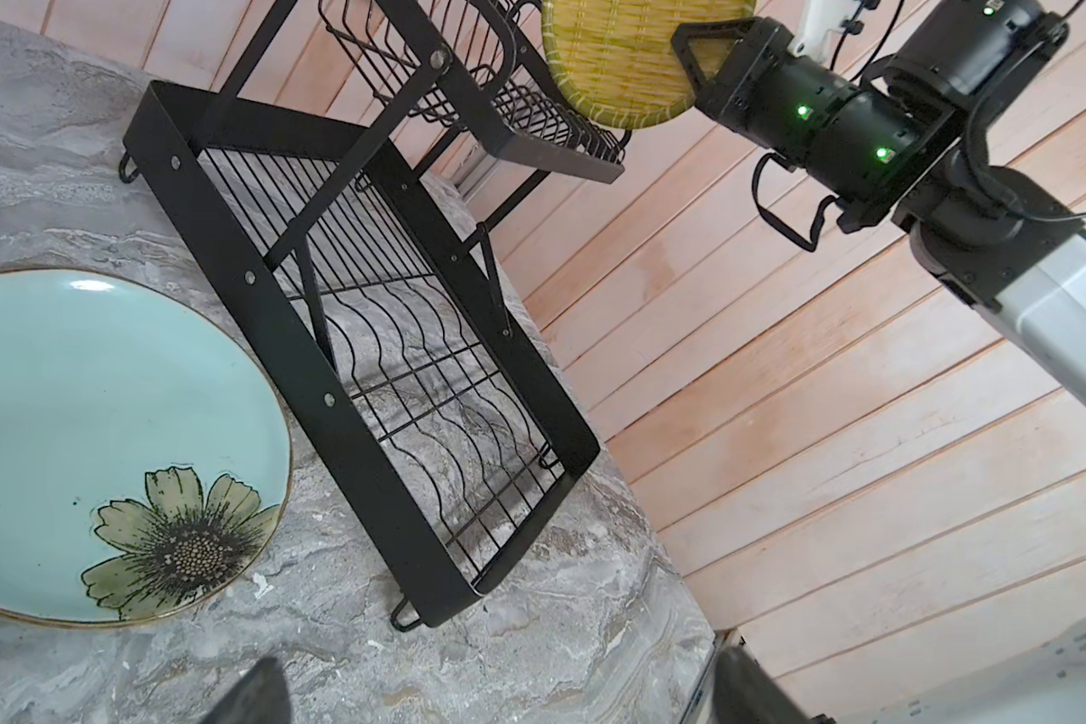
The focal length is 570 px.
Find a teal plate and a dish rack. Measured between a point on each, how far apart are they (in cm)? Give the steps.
Teal plate: at (61, 459), depth ≈ 29.4 cm
Dish rack: at (434, 410), depth ≈ 49.7 cm
Offset in the image plane ≈ 16.8 cm
Depth offset = 49.7 - 29.4 = 20.3 cm
Distance = √(offset in the image plane² + depth offset²) = √(16.8² + 20.3²) = 26.4 cm
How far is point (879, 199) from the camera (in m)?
0.370
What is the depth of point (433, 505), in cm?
46.9
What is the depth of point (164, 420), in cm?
34.6
